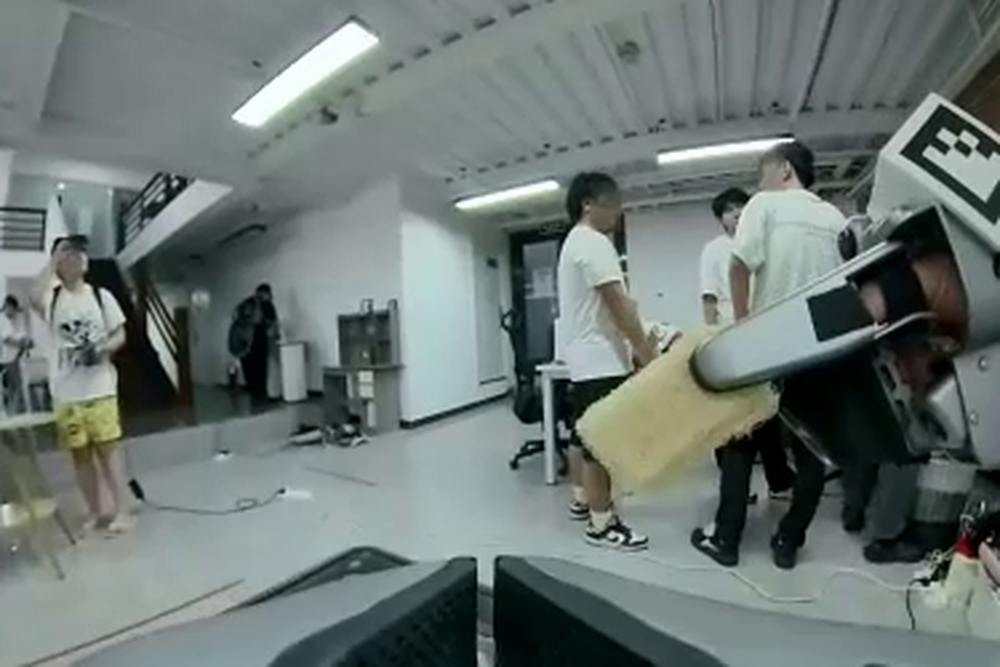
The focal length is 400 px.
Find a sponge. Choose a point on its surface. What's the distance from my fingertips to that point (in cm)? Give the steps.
Where the fingertips would meet: pixel (510, 547), depth ~ 11.0 cm
Sponge: pixel (660, 422), depth ~ 18.0 cm
Ahead = object depth - fingertip depth = 18.0 - 11.0 = 7.0 cm
Right of the fingertips ~ 7.5 cm
Down from the fingertips ~ -2.5 cm
Straight-line distance = sqrt(ahead**2 + right**2 + down**2) = sqrt(7.0**2 + 7.5**2 + (-2.5)**2) = 10.6 cm
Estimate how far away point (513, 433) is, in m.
3.832
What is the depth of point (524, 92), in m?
2.856
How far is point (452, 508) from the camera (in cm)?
221.2
